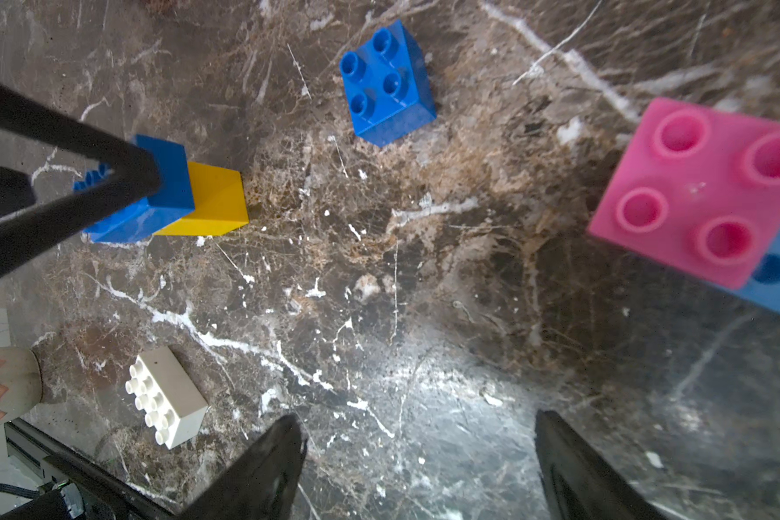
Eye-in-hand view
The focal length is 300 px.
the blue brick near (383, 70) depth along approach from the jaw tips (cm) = 7.5
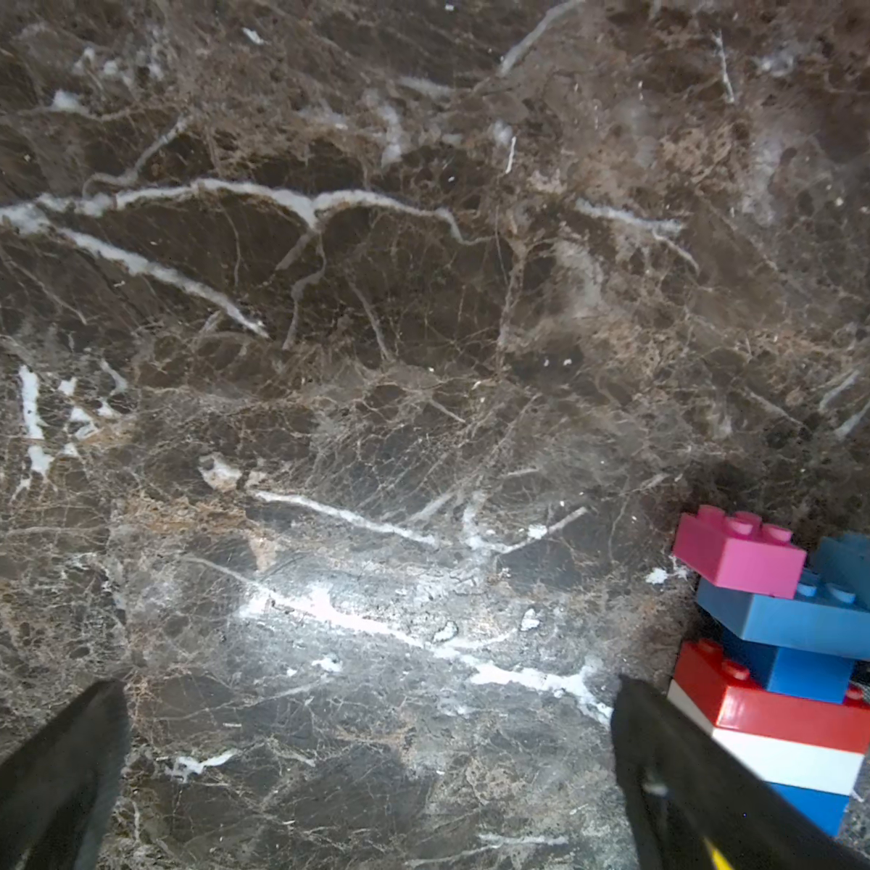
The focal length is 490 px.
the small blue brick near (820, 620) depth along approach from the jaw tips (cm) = 7.4
